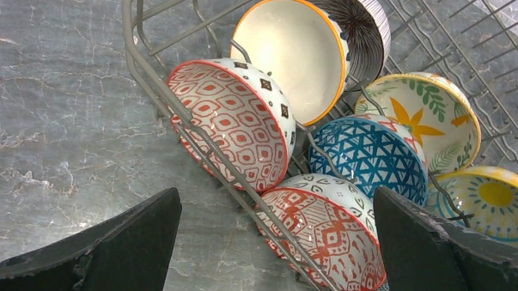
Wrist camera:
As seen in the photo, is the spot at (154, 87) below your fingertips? no
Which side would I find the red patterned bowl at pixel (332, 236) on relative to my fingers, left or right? right
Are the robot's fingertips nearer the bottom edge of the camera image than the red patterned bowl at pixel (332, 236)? no
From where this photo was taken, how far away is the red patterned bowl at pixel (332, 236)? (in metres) 0.318
